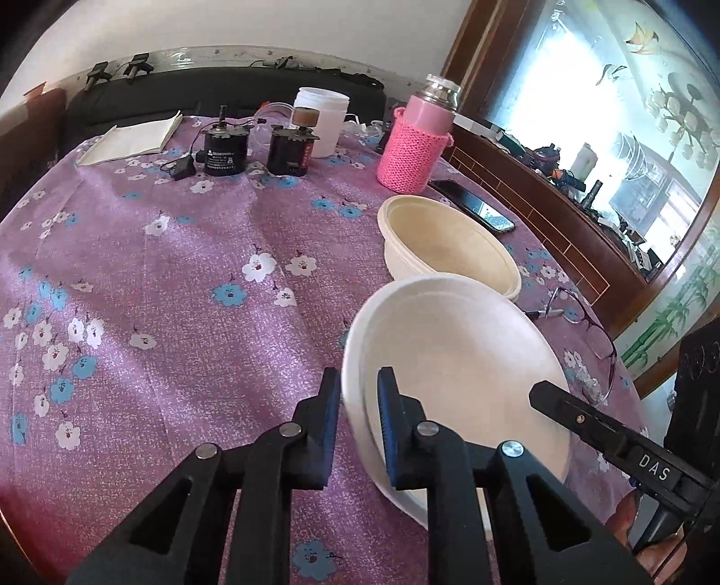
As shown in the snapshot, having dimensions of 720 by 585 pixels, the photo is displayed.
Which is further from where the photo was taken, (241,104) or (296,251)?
(241,104)

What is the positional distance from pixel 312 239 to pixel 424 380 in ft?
0.51

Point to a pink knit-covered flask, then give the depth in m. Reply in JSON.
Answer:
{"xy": [414, 144], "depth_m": 0.323}

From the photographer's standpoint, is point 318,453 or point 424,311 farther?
point 424,311

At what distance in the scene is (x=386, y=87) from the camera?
1332mm

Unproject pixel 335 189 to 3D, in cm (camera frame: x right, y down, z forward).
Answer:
(-3.0, -14.3, 32.9)

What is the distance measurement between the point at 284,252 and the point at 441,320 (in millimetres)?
138

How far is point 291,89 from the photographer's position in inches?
40.57

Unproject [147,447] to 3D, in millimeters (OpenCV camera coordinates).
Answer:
(-108, 74, 96)

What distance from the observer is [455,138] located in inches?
46.08

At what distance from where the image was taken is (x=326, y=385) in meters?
0.10

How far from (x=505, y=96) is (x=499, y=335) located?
1.61 metres

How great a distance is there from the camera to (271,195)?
0.904ft

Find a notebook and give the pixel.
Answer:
(131, 140)

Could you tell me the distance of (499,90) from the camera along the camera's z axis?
1020mm

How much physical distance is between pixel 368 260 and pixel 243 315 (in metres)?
0.12

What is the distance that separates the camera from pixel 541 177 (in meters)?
0.81

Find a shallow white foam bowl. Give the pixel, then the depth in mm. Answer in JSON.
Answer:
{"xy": [459, 374], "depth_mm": 170}

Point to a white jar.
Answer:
(324, 118)

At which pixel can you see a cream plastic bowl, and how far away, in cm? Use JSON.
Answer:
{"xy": [450, 252], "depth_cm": 28.9}

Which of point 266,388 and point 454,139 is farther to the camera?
point 454,139

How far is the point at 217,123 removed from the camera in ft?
0.85
